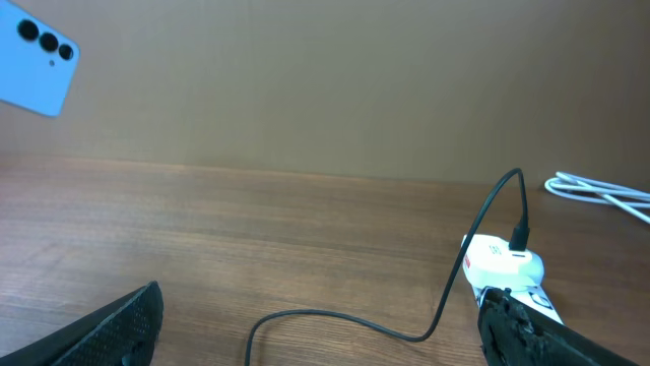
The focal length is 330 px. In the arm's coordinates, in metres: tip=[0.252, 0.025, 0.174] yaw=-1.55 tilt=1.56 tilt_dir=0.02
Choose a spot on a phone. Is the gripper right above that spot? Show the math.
Phone: pixel (39, 59)
Going straight down, the gripper lands: below the picture
Error right in the picture ≈ -0.227 m
Error up in the picture ≈ 0.206 m
Picture right, in the arm's axes = (cos(yaw), sin(yaw)) = (cos(-1.55), sin(-1.55)) = (0.021, -1.000)
Picture up, in the arm's axes = (-sin(yaw), cos(yaw)) = (1.000, 0.021)
Move = error right × picture right + error up × picture up = -0.227 × (0.021, -1.000) + 0.206 × (1.000, 0.021) = (0.201, 0.231) m
Target = tip + move = (0.252, 0.025) + (0.201, 0.231) = (0.453, 0.256) m
Distance to move = √(0.201² + 0.231²) = 0.306 m
Lined up (within 0.02 m)? 0.306 ≥ 0.02, so no
